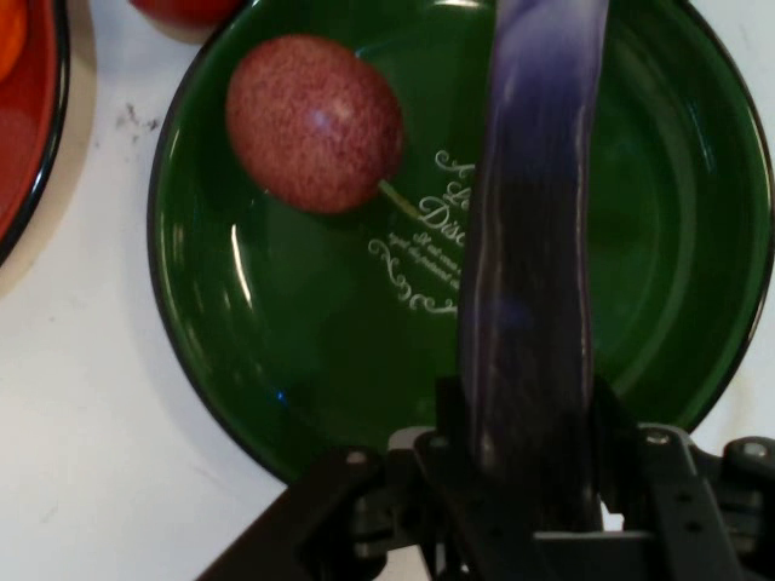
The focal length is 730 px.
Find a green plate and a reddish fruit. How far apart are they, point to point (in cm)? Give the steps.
Green plate: pixel (244, 351), depth ≈ 30.1 cm
Reddish fruit: pixel (316, 125), depth ≈ 25.1 cm
Difference in the image plane ≈ 8.9 cm
Depth difference = 30.1 − 25.1 = 5.0 cm
Straight-line distance = √(difference in the image plane² + depth difference²) = √(8.9² + 5.0²) = 10.2 cm
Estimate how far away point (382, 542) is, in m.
0.13
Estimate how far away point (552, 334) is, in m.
0.16
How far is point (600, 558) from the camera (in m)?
0.10
